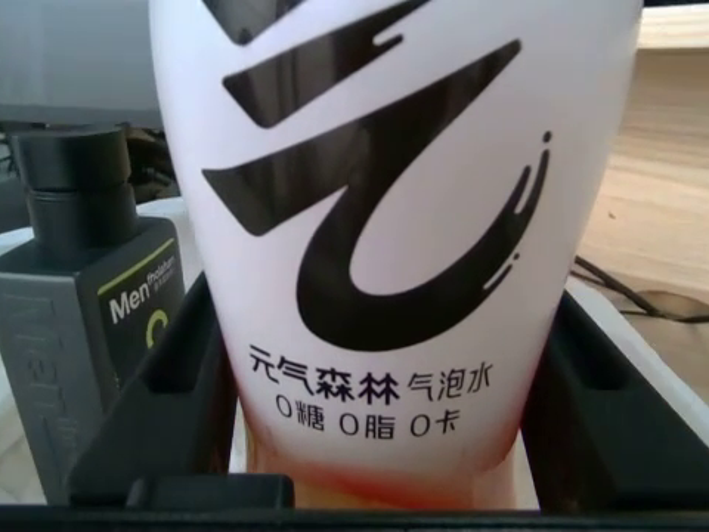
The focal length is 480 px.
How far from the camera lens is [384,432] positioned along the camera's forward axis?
7.9 cm

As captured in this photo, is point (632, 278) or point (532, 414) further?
point (632, 278)

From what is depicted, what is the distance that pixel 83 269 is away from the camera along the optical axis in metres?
0.134

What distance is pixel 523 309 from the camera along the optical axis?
7.4cm

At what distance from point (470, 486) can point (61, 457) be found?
136mm

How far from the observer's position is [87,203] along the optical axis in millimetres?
144

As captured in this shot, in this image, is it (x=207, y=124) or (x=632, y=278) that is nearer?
(x=207, y=124)

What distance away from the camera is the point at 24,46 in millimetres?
428

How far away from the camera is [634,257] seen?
1.152 ft

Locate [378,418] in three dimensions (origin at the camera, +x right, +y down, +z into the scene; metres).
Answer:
(0.004, 0.025, 0.078)

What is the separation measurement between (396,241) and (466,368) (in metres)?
0.026

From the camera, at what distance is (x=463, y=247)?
0.064 m

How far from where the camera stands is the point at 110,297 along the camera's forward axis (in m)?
0.141

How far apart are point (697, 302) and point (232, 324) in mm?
364

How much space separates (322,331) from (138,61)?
0.414 meters

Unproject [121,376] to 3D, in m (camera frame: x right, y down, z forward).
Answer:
(-0.074, 0.035, 0.149)

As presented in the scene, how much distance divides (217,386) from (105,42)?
1.404ft

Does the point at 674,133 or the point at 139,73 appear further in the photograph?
the point at 139,73

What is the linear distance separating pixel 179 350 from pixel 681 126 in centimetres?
34.4

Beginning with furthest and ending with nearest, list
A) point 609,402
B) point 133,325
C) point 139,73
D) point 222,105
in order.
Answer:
point 139,73 → point 133,325 → point 609,402 → point 222,105

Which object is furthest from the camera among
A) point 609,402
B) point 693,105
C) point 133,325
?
point 693,105

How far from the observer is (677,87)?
0.307m

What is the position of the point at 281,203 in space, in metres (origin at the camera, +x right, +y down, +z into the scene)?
(-0.009, -0.008, 0.062)
